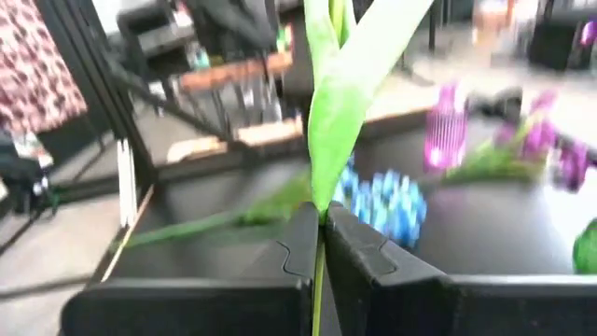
Q: distance between the long leaf at (350, 84) and the surface at (508, 259)? -> 34.3 cm.
Compute the depth of the long leaf at (350, 84) in camera coordinates. -> 9.7 cm.
Which object lies further away from the lens, the surface at (465, 66) or the surface at (33, 111)? -> The surface at (465, 66).
Hey, which is nearer the camera, the surface at (568, 263) or the surface at (512, 153)? -> The surface at (568, 263).
Which object has the greater depth, the surface at (380, 203) or the surface at (232, 136)? -> The surface at (232, 136).
Let me know the depth of the surface at (508, 259). -> 32.9 cm.
From the surface at (465, 66), how far is the surface at (232, 136)? -> 375.4 cm.
How distant is the surface at (380, 203) from the surface at (33, 111)? -> 327.3 cm.
